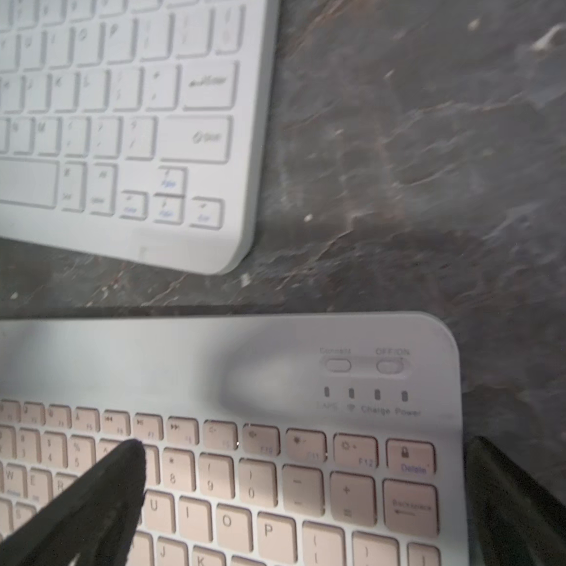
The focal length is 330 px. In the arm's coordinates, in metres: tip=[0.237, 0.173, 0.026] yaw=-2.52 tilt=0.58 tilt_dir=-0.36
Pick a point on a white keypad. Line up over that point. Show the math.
White keypad: pixel (47, 124)
Going straight down, the gripper lands at: (322, 440)
Offset right in the image ~ -0.128 m
Offset up in the image ~ 0.115 m
Image right, in the arm's axes = (cos(yaw), sin(yaw)) = (cos(-2.52), sin(-2.52)) = (-0.813, -0.582)
Image up, in the arm's axes = (-sin(yaw), cos(yaw)) = (0.582, -0.813)
Move = offset right * image right + offset up * image up = -0.128 * (-0.813, -0.582) + 0.115 * (0.582, -0.813) = (0.171, -0.019) m
Target = tip + move = (0.237, 0.173) + (0.171, -0.019) = (0.408, 0.154) m
Distance to move = sqrt(0.171**2 + (-0.019)**2) = 0.172 m
Lined up already (within 0.02 m)? 0.172 >= 0.02, so no
